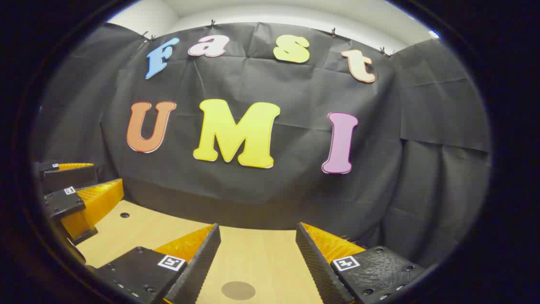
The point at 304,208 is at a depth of 25.9 inches.
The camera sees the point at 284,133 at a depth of 25.8 inches.
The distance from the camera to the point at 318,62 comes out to 27.2 inches.
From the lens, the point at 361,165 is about 26.1 inches away.
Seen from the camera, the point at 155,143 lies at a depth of 24.1 inches.
